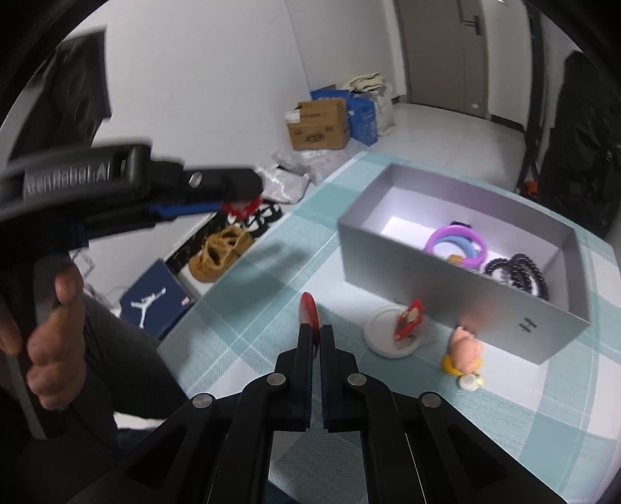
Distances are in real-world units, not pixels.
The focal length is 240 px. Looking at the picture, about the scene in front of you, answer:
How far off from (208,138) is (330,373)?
103.0 centimetres

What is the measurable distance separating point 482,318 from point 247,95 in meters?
1.147

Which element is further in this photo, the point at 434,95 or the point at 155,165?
the point at 434,95

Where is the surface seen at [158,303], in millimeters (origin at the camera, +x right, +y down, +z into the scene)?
(-502, 111, 641)

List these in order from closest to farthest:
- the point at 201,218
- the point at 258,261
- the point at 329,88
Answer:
the point at 258,261, the point at 201,218, the point at 329,88

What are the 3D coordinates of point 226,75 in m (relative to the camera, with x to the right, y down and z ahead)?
(-0.374, -0.808, 0.702)

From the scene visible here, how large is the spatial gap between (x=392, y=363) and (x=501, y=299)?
82mm

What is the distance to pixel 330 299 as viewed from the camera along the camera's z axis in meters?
0.188

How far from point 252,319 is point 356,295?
0.280ft

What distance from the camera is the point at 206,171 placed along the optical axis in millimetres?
93

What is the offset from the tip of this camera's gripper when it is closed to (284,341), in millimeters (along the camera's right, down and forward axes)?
(-25, 17, 42)

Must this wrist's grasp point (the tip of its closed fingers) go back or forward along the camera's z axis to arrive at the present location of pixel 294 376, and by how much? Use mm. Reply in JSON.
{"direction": "back", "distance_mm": 47}

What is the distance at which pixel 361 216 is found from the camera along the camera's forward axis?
176 mm

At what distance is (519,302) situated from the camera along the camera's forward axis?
0.314 ft

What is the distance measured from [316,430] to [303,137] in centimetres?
116.1

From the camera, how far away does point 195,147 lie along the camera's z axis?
0.785 m

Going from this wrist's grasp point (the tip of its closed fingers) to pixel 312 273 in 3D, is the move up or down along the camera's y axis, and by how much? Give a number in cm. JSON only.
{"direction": "up", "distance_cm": 3.3}

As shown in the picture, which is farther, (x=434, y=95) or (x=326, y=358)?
(x=434, y=95)

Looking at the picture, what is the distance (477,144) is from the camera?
118.9cm

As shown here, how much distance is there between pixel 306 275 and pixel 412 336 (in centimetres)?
10.2

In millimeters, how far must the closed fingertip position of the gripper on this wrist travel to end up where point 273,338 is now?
58

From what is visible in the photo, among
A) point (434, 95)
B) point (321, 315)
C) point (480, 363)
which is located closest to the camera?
point (480, 363)

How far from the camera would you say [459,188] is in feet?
0.549

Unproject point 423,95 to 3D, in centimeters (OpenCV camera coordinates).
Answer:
(109.0, -175.8, 176.7)

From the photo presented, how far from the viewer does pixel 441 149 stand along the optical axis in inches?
46.06

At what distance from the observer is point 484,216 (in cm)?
16.6

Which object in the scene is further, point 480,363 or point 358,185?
point 358,185
